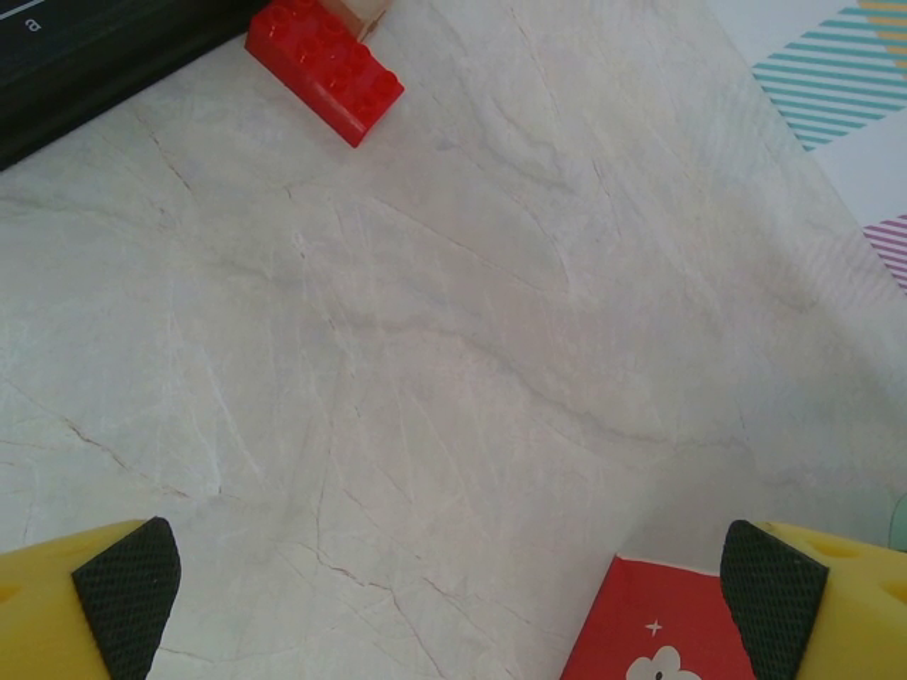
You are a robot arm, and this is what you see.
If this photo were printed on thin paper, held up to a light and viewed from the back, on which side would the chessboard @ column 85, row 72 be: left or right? right
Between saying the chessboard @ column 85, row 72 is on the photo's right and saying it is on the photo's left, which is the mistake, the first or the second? the first
